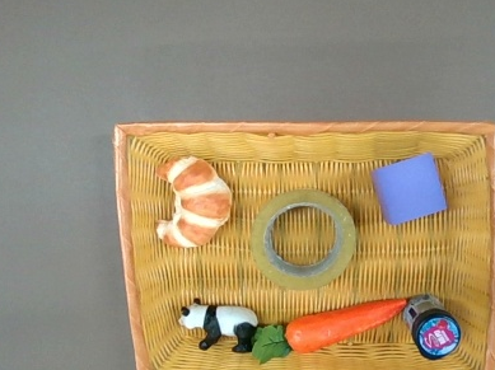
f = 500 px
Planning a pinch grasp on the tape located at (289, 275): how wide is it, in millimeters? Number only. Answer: 112
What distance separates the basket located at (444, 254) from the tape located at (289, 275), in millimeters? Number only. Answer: 184
